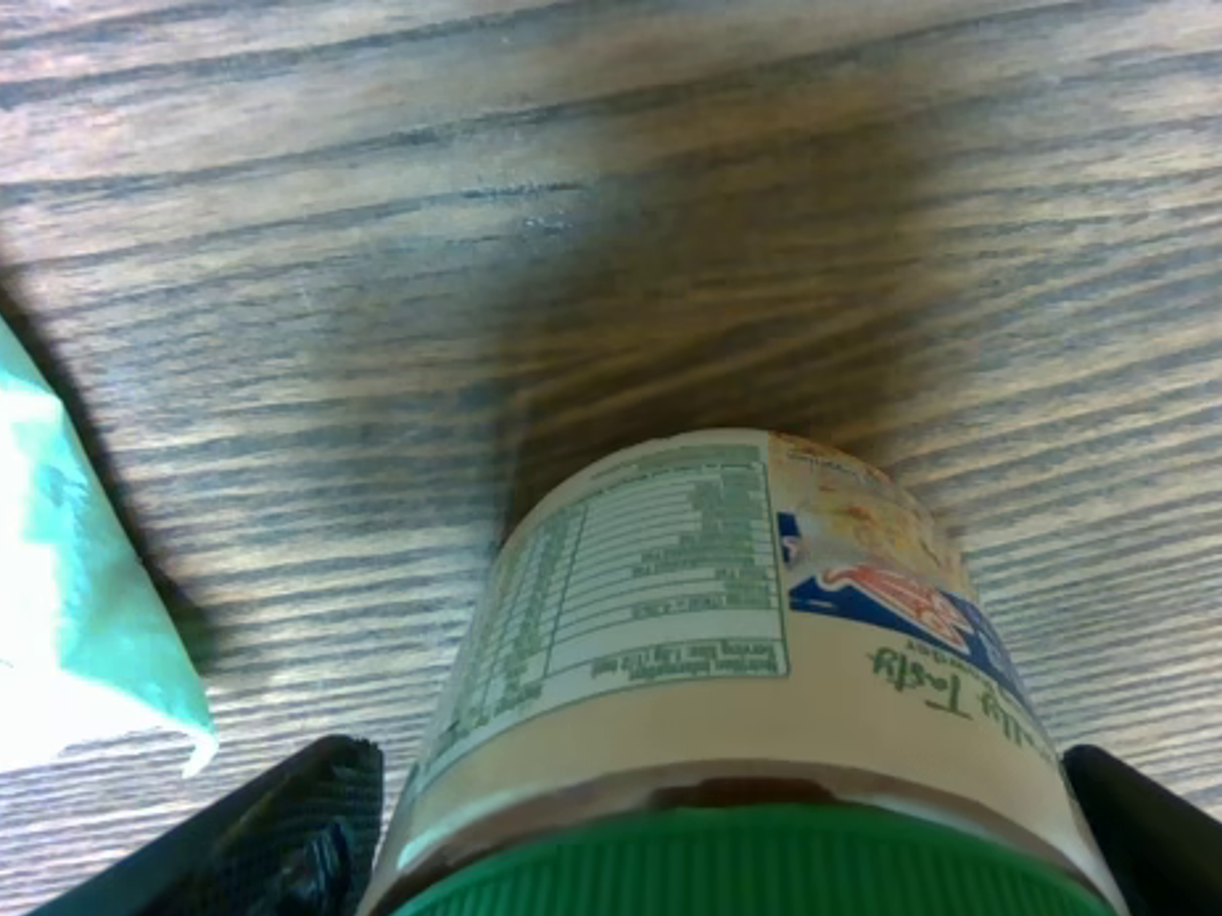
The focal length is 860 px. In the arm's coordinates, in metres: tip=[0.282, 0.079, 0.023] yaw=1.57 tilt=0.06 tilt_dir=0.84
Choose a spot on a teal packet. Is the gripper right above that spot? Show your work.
Teal packet: pixel (35, 663)
Going straight down, the gripper lands at: (708, 618)
Offset right in the picture ≈ -0.079 m
Offset up in the picture ≈ 0.009 m (measured parallel to the ground, though from here the point appears below the landing spot)
Picture right, in the arm's axes = (cos(yaw), sin(yaw)) = (cos(1.57), sin(1.57)) = (0.001, 1.000)
Picture up, in the arm's axes = (-sin(yaw), cos(yaw)) = (-1.000, 0.001)
Move = offset right * picture right + offset up * picture up = -0.079 * (0.001, 1.000) + 0.009 * (-1.000, 0.001) = (-0.009, -0.079) m
New position = tip + move = (0.282, 0.079) + (-0.009, -0.079) = (0.273, 0.000) m
Length of the move = sqrt((-0.009)^2 + (-0.079)^2) = 0.080 m
Lined up (within 0.02 m)? 0.080 >= 0.02, so no
